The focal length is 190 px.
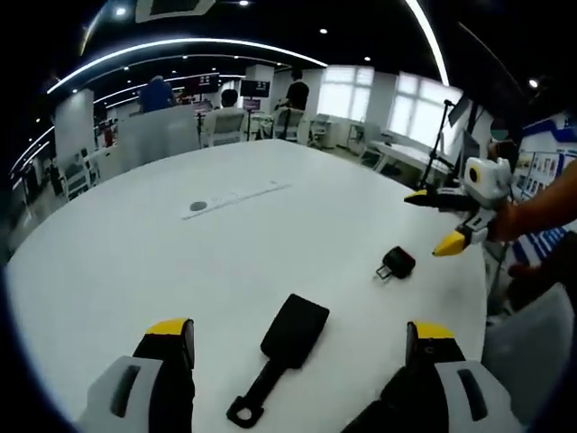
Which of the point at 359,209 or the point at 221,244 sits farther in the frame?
the point at 359,209

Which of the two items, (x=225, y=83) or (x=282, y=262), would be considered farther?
(x=225, y=83)

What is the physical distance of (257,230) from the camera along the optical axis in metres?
0.341

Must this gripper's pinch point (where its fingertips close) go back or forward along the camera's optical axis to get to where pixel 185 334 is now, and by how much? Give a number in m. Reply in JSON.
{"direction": "back", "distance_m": 0.042}

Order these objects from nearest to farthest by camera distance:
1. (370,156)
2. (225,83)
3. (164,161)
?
(164,161), (370,156), (225,83)

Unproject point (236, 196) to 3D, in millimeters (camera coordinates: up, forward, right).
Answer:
(82, 434, -145)

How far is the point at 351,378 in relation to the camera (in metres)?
0.157

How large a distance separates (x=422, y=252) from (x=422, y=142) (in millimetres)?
4176

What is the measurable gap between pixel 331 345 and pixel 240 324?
4.33 inches

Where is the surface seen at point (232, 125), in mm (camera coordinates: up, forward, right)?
(1158, 1791, -721)

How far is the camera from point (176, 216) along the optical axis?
13.53 inches

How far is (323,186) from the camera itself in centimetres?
53.5

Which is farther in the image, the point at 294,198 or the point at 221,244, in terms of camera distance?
the point at 294,198

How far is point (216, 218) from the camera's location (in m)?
0.356

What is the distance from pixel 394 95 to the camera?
3.073 metres

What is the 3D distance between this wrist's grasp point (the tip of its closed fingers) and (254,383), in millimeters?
108

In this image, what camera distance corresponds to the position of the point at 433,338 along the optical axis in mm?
68

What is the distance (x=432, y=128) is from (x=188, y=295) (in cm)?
457.8

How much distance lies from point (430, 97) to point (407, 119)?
81.9 cm

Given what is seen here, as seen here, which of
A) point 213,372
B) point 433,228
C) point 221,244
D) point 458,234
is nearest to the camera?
point 213,372

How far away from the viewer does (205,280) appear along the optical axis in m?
0.239

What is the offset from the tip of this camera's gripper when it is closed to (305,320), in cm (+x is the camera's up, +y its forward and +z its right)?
(-3.8, 7.2, 0.5)

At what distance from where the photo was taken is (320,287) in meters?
0.259

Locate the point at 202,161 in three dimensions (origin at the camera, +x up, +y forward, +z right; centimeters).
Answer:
(27.0, 63.9, -36.8)

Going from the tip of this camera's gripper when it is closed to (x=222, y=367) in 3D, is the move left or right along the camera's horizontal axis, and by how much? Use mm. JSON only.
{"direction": "left", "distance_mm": 83}

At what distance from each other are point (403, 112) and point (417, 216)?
4.217 meters

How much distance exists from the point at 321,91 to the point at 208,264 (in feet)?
18.386
